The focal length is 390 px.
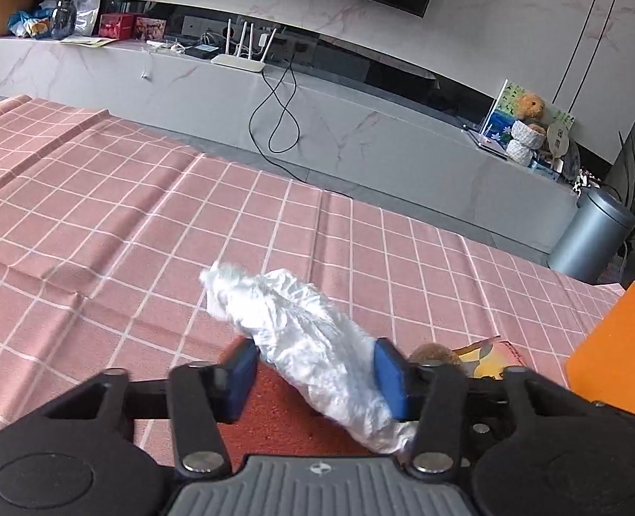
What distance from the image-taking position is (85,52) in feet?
3.95

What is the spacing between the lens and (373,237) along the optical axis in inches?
16.17

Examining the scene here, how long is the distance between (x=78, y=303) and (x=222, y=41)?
1.48m

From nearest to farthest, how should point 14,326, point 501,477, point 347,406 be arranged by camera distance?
point 501,477 < point 347,406 < point 14,326

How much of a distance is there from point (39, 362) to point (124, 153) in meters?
0.29

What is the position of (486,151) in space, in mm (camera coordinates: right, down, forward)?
(634, -397, 1336)

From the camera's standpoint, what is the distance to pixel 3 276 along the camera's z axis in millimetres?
224

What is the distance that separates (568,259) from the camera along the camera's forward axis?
4.391 feet

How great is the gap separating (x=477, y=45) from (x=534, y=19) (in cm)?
28.8

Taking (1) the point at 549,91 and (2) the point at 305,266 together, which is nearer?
(2) the point at 305,266

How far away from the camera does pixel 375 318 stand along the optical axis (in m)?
0.31

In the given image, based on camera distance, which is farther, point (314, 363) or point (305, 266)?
point (305, 266)

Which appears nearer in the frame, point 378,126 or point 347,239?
point 347,239

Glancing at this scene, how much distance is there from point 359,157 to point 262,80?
17.51 inches

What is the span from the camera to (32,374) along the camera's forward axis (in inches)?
7.19

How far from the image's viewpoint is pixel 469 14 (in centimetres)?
122.8

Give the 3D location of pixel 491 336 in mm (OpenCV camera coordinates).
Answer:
(162, 74, 335)

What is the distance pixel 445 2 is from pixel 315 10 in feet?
1.67

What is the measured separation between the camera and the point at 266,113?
1323mm

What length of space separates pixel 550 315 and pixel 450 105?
131.7 cm

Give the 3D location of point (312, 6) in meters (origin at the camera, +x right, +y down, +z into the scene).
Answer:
(-0.019, -0.978, 1.295)

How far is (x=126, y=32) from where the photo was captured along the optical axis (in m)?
1.34

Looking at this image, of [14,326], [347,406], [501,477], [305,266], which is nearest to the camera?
[501,477]
